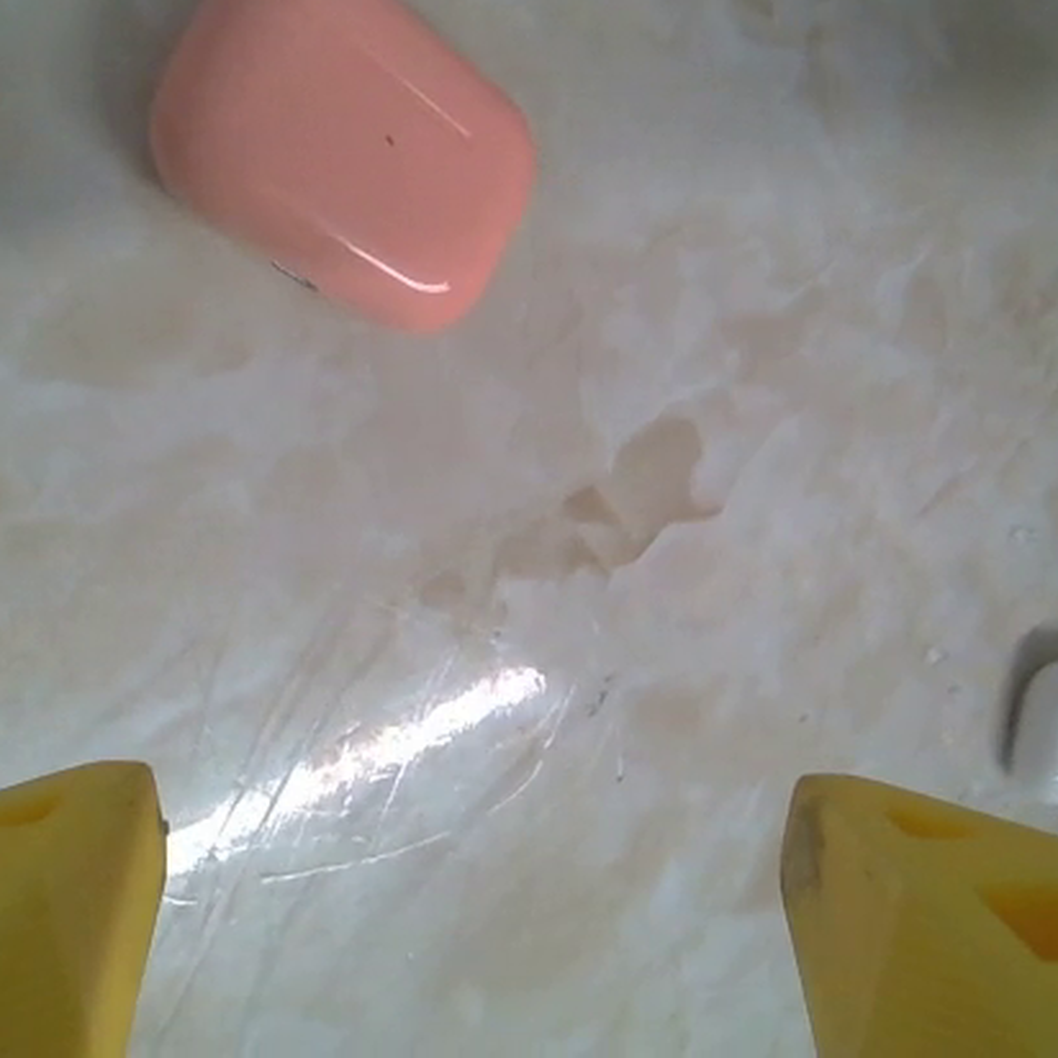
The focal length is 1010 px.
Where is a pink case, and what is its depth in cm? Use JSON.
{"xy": [322, 127], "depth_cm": 14.6}
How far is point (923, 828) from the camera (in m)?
0.078
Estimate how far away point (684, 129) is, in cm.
21.1
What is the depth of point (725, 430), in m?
0.228
